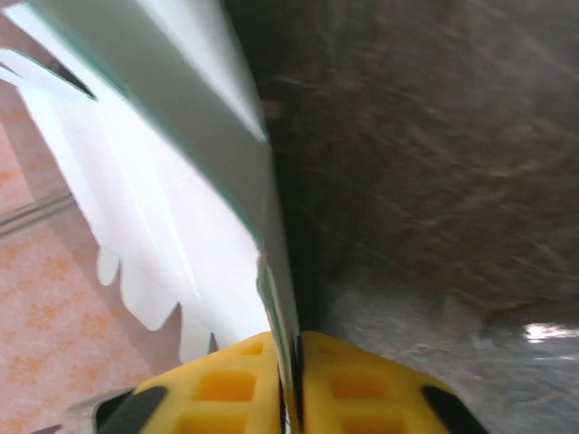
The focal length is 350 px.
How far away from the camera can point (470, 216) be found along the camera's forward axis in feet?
0.225

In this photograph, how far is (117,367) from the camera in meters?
0.681

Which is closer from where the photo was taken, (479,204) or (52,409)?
(479,204)

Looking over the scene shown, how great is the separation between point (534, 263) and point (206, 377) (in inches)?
2.56

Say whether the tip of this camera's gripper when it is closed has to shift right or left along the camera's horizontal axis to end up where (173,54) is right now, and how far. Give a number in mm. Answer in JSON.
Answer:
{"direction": "left", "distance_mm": 36}

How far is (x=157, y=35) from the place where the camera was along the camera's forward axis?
0.107 m

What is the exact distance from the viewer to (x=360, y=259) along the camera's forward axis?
0.319ft

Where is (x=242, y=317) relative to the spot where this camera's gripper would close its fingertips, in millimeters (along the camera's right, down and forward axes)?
(-26, 16, 82)

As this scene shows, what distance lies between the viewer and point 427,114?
65mm

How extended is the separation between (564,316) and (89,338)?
0.794m

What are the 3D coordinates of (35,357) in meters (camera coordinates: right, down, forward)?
(-0.468, 0.261, 0.637)

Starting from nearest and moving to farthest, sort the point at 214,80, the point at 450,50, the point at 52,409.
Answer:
the point at 450,50, the point at 214,80, the point at 52,409

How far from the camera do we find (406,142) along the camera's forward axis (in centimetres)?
7.1

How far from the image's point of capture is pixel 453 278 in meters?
0.078

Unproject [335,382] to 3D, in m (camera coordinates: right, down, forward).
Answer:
(0.008, 0.033, 0.068)

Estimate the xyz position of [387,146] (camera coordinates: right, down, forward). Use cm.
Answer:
(2.0, -1.4, 7.4)

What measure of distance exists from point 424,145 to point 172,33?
0.081 m

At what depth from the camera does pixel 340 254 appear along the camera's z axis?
4.03 inches

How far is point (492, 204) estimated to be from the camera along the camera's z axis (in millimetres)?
64

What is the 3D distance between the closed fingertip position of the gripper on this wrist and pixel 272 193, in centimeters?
4.3

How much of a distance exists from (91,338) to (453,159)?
791 millimetres

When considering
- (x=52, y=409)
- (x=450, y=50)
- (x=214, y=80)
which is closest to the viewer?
(x=450, y=50)

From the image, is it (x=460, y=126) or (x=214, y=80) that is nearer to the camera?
(x=460, y=126)

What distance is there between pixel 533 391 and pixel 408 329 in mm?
30

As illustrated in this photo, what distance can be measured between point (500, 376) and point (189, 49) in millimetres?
118

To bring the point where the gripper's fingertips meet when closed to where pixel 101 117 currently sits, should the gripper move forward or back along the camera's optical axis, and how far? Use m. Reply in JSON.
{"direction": "forward", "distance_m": 0.081}

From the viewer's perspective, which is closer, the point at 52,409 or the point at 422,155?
the point at 422,155
